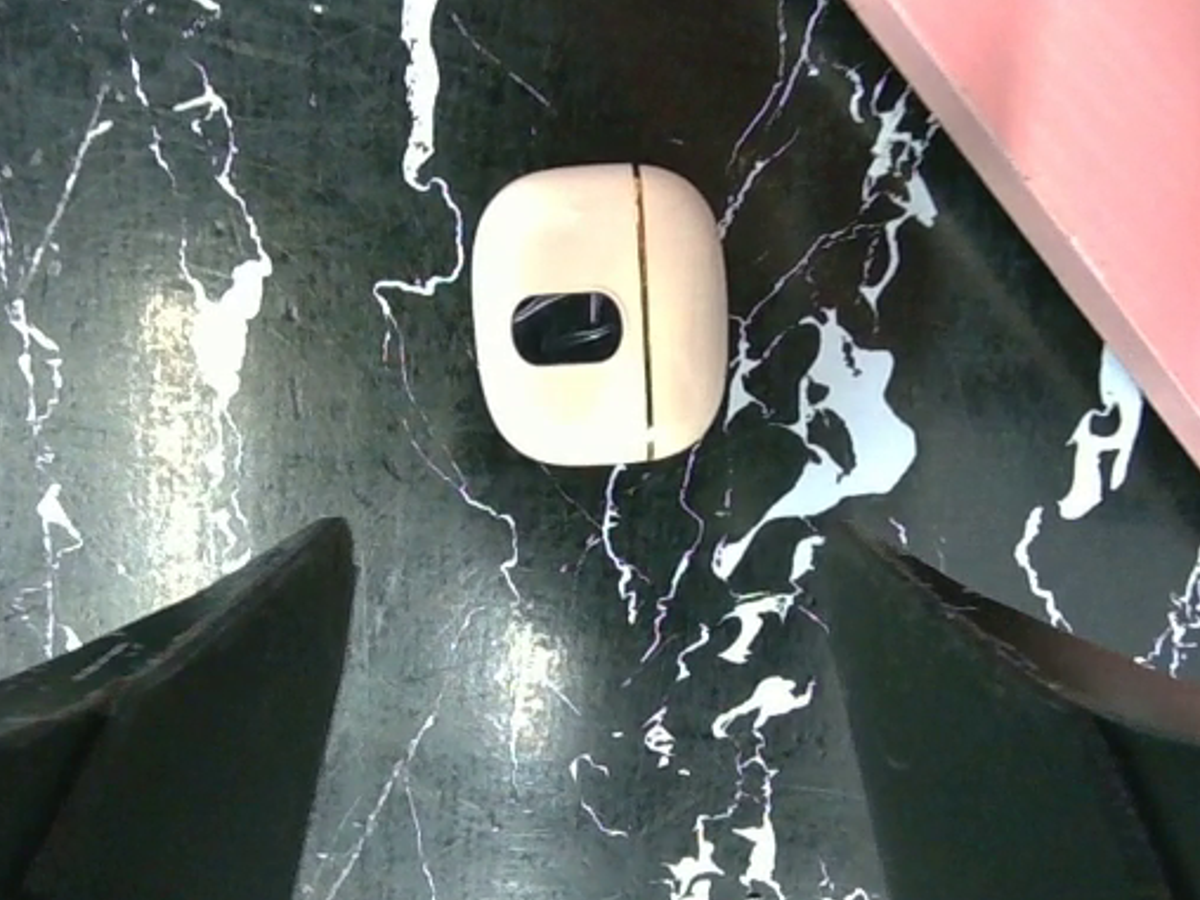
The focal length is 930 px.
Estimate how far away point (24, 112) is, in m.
0.170
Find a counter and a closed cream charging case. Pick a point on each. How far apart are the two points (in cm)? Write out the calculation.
Counter: at (180, 194), depth ≈ 17.4 cm
Closed cream charging case: at (601, 315), depth ≈ 15.7 cm
Gap in the image plane ≈ 8.3 cm
Depth gap = 17.4 - 15.7 = 1.7 cm
Distance = √(gap in the image plane² + depth gap²) = √(8.3² + 1.7²) = 8.5 cm
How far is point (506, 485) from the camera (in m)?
0.188
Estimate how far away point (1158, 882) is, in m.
0.059
